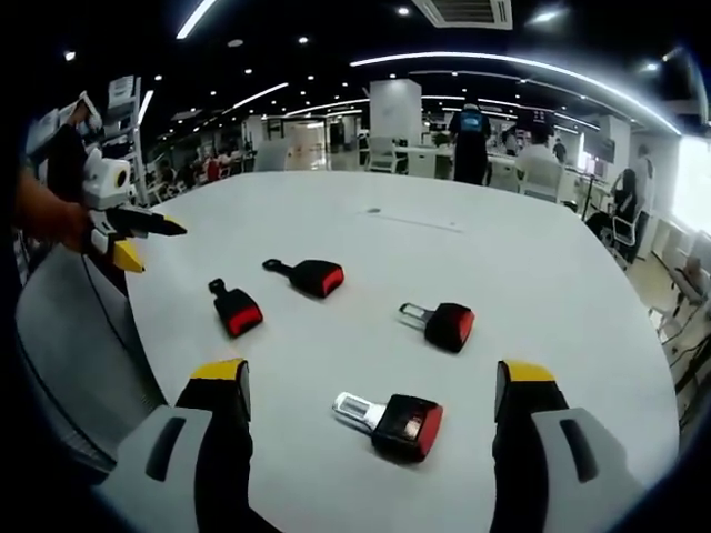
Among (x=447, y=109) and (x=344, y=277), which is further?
(x=447, y=109)

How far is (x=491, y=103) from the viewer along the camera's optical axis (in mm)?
4282

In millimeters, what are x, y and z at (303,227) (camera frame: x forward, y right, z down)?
(588, -152, -90)

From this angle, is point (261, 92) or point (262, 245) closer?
point (262, 245)

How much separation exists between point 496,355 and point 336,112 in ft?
22.30

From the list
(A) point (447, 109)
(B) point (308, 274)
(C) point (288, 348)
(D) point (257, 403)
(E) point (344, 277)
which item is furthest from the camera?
(A) point (447, 109)

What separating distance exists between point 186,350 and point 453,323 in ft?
1.10

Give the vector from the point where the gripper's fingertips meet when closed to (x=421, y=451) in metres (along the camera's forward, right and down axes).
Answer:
(0.002, 0.039, 0.077)

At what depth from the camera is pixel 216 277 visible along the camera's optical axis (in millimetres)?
384

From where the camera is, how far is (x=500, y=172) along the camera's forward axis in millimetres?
2291

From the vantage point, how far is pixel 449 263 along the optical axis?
40.8 centimetres

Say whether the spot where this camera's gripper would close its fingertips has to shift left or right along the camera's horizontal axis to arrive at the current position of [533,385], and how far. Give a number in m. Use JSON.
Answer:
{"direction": "right", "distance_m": 0.052}

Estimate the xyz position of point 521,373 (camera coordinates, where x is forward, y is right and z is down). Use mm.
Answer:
(62, 56, 39)

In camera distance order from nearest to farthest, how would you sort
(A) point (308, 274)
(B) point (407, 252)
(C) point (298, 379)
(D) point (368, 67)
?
(C) point (298, 379) → (A) point (308, 274) → (B) point (407, 252) → (D) point (368, 67)

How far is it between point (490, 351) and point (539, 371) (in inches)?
7.93

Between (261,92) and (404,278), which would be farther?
(261,92)

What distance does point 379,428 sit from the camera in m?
0.15

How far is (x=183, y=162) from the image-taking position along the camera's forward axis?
4.24m

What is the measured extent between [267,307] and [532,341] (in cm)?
36.5

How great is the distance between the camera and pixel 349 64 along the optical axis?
12.741 ft

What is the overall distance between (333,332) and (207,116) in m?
7.13

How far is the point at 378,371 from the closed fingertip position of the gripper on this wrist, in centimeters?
11.0

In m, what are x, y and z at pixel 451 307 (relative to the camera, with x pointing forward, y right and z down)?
(0.259, 0.104, 0.053)

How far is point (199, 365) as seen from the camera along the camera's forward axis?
0.21 m

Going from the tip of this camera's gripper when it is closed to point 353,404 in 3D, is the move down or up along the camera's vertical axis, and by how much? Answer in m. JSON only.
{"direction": "down", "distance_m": 0.064}

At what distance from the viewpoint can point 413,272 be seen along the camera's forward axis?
0.39m

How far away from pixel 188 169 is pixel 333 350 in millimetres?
5617
